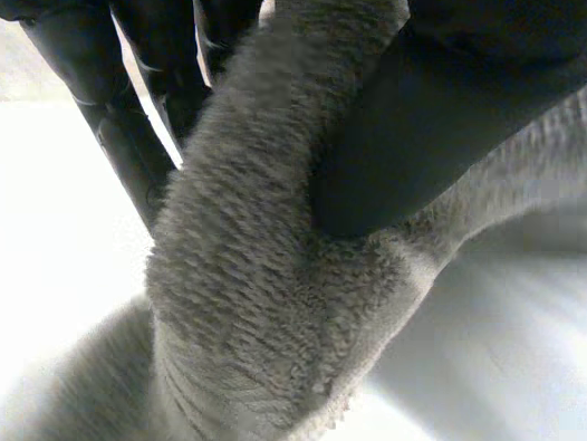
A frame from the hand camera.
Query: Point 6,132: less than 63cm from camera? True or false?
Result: True.
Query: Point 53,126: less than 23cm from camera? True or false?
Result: False.
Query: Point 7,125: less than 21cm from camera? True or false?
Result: False.
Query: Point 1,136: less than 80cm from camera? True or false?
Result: True.
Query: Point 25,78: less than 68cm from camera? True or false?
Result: True.
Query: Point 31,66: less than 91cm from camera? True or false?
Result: True.
